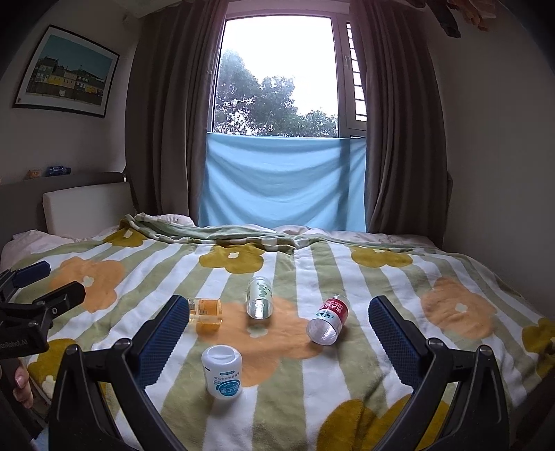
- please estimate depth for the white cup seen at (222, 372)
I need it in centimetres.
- The depth is 24.4 cm.
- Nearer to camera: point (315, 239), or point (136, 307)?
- Point (136, 307) is the nearer one.
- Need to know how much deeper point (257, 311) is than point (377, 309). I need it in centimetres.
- by 36.0 cm
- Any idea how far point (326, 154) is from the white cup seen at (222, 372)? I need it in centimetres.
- About 127.6 cm, straight-line.
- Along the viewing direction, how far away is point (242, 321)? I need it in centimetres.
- I'd estimate 45.9 cm.
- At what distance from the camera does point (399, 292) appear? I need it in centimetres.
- About 53.3 cm from the camera.
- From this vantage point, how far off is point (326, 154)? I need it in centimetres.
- About 124.0 cm from the camera.
